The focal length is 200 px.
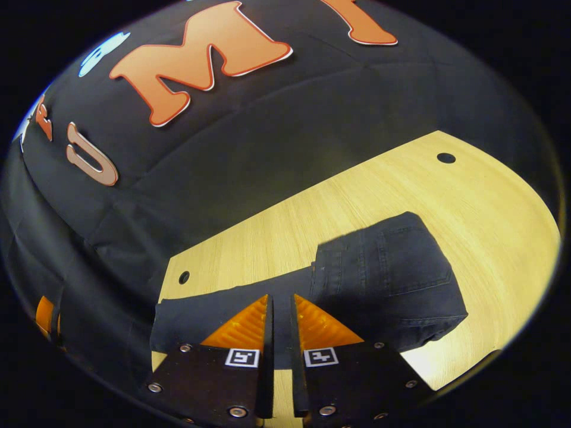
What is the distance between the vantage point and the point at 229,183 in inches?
18.73

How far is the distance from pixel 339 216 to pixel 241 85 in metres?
0.39

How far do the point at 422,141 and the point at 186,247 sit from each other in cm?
96.0

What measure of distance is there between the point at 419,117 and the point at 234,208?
64.9 centimetres

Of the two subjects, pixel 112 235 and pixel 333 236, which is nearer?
pixel 333 236

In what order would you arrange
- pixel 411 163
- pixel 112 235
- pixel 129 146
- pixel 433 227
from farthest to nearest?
1. pixel 112 235
2. pixel 411 163
3. pixel 129 146
4. pixel 433 227

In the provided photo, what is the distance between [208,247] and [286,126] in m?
0.49

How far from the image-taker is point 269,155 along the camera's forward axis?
17.05 inches

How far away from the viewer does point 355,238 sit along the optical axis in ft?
1.09

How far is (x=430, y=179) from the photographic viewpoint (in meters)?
0.35

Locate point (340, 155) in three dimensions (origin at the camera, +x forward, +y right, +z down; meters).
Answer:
(0.460, 0.144, -0.173)

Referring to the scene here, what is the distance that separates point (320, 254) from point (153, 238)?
636mm

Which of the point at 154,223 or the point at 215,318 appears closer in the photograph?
the point at 215,318

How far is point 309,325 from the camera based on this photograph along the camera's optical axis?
97 millimetres

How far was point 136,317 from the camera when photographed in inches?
19.09

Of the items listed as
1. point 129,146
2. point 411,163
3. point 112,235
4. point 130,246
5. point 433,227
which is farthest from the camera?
point 130,246

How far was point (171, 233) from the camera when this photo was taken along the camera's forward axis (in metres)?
0.60

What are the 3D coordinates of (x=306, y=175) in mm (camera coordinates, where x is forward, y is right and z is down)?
(495, 55, -117)

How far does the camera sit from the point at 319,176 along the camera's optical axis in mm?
504

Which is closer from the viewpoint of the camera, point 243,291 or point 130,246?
point 243,291

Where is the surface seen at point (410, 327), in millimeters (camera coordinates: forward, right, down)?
(169, 171, 169)

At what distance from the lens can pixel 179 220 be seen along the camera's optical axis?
0.55 meters

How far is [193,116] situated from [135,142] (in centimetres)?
17.1
